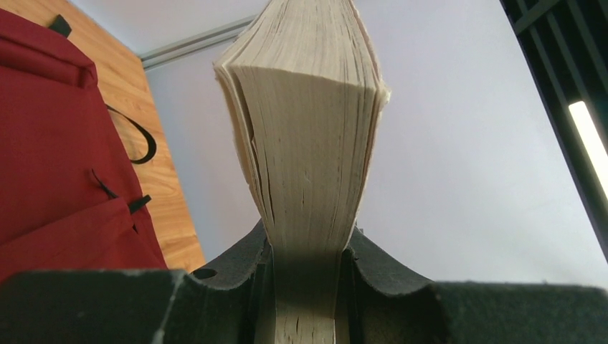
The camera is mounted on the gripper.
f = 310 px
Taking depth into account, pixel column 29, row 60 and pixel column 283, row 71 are 356 millimetres apart.
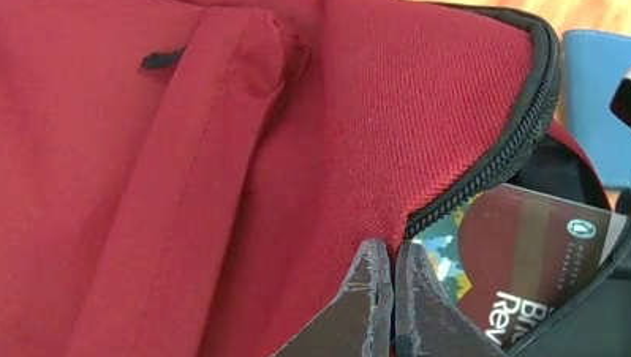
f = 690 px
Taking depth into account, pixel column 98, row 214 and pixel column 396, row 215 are 242 millimetres apart.
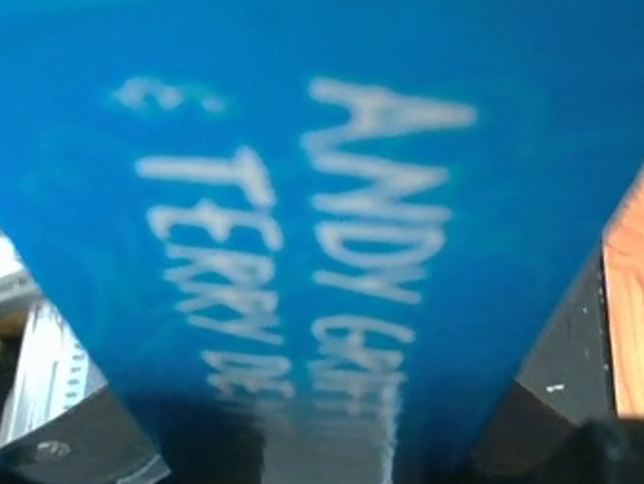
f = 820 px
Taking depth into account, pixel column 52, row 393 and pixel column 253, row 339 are 706 millimetres apart.
